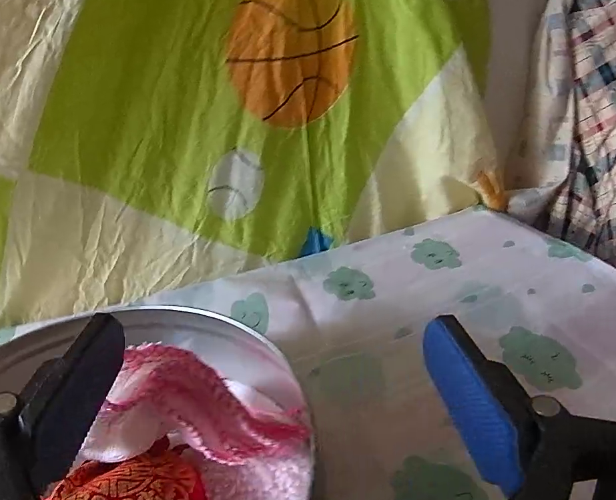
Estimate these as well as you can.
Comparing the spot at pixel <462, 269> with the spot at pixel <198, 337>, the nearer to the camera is the spot at pixel <198, 337>.
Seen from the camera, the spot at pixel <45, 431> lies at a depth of 2.6 inches.
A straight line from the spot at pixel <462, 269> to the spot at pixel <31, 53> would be 17.5 inches long.
